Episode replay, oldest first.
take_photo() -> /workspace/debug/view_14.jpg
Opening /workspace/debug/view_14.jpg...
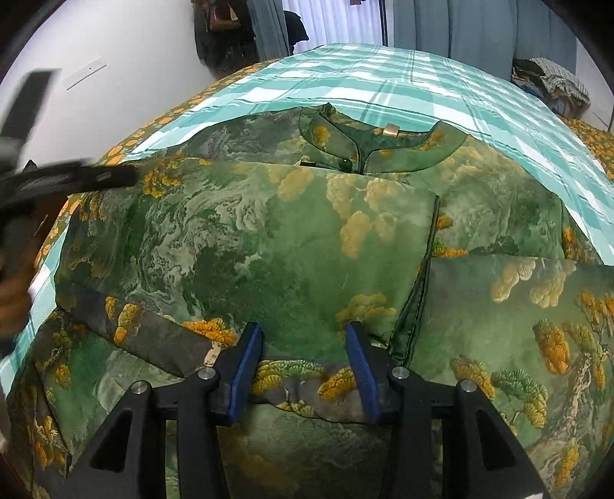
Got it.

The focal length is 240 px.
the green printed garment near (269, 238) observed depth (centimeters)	12.3
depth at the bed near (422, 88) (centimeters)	35.1
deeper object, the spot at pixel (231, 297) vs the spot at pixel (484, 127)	spot at pixel (484, 127)
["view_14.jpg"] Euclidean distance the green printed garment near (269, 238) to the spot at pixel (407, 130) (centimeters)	24.5
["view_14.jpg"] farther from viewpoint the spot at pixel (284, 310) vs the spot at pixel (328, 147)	spot at pixel (328, 147)
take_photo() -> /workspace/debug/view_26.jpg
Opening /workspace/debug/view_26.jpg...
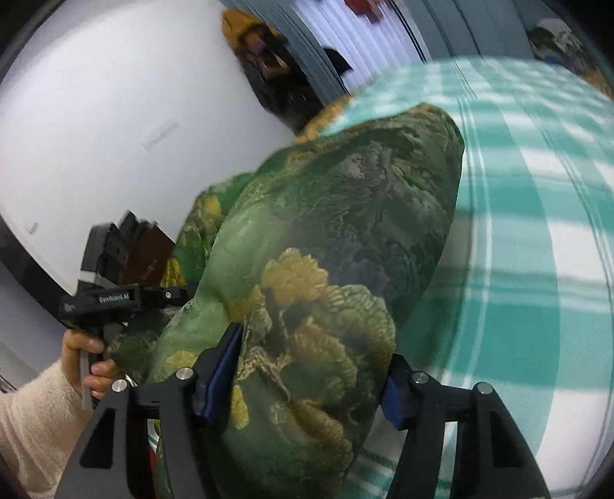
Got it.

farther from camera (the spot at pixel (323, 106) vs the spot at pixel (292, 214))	spot at pixel (323, 106)
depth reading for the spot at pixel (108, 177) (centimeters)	105.8
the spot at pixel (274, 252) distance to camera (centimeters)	9.6
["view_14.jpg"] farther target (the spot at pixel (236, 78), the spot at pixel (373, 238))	spot at pixel (236, 78)
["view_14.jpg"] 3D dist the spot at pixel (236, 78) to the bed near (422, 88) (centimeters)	57.4
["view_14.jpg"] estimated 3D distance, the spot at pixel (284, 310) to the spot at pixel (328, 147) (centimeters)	14.5
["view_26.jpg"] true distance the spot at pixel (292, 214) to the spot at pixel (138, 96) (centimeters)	195.4
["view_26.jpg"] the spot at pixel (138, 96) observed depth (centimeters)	106.5
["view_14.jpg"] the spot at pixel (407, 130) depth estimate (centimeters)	24.1
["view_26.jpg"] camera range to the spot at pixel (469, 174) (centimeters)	24.2
